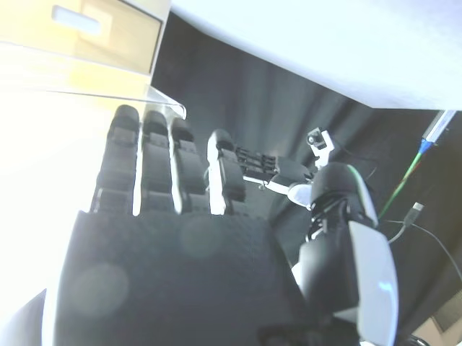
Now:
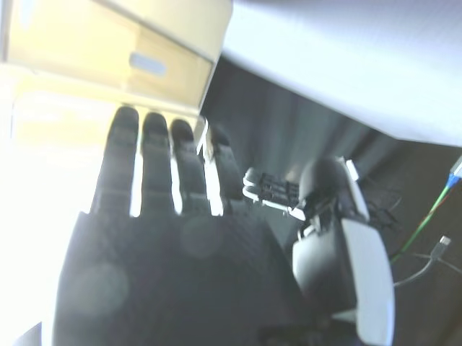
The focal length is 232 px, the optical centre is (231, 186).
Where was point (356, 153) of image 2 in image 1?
[334, 125]
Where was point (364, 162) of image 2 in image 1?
[342, 133]
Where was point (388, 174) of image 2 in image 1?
[364, 143]
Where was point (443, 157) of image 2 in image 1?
[417, 125]
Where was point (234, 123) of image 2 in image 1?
[208, 98]
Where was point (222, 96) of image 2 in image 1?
[195, 68]
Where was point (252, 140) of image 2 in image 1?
[228, 114]
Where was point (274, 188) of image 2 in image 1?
[249, 162]
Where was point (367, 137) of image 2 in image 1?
[343, 107]
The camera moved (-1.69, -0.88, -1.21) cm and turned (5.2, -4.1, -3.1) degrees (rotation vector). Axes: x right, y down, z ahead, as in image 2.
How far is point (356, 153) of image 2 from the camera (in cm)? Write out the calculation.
In image 1: (334, 125)
Lens distortion: small
Without the rotation = (334, 125) rotated by (-5.2, 4.1, 3.1) degrees = (355, 151)
Disparity in y = 151 − 153 = -2 px, too small to triangulate
Depth ≈ 78.2 cm
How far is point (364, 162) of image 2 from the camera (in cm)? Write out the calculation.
In image 1: (342, 133)
Lens distortion: small
Without the rotation = (342, 133) rotated by (-5.2, 4.1, 3.1) degrees = (363, 160)
Disparity in y = 160 − 162 = -2 px, too small to triangulate
Depth ≈ 78.3 cm
